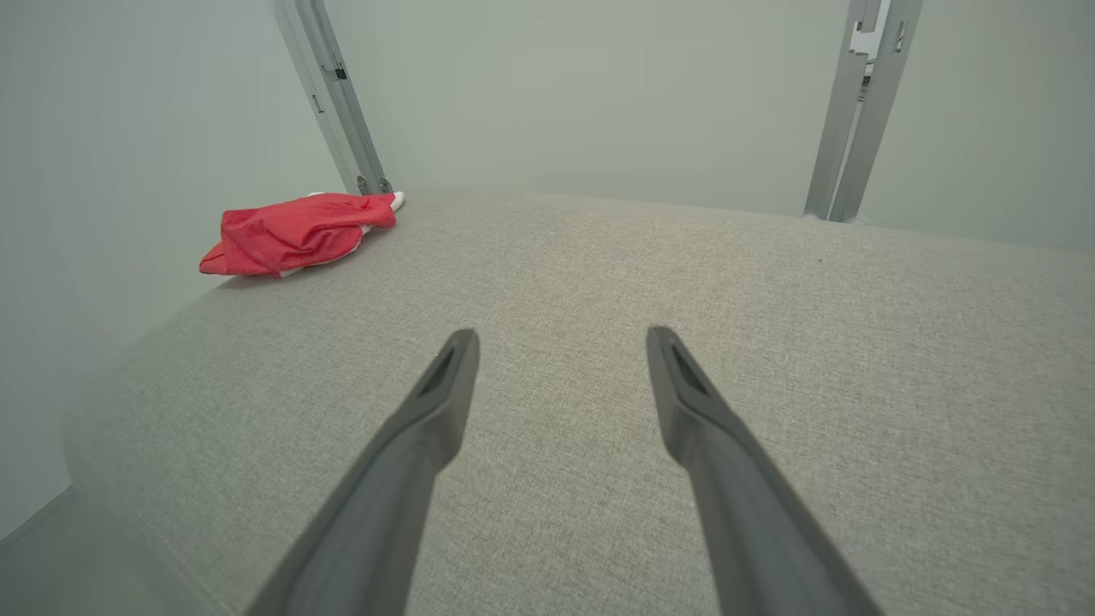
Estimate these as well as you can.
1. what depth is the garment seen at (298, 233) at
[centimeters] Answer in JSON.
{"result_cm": 40.3}
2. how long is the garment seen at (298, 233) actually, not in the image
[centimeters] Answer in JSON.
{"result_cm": 20.9}
